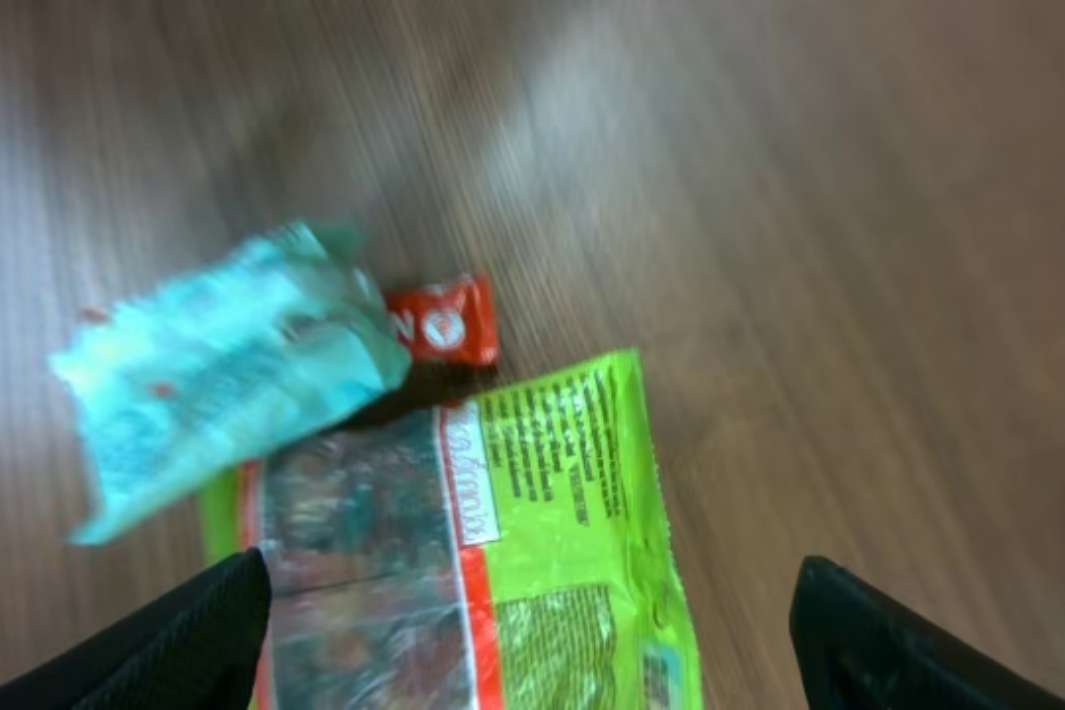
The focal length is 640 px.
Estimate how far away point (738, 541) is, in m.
0.243
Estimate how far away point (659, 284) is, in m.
0.264
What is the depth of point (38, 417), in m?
0.245
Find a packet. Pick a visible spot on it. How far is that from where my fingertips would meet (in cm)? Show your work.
Where the fingertips would meet: at (529, 587), depth ≈ 9.5 cm
Packet: at (227, 363), depth ≈ 20.6 cm
Ahead = object depth − fingertip depth = 20.6 − 9.5 = 11.1 cm
Right of the fingertips ≈ -9.8 cm
Down from the fingertips ≈ -3.1 cm
Straight-line distance = √(ahead² + right² + down²) = √(11.1² + (-9.8)² + (-3.1)²) = 15.1 cm
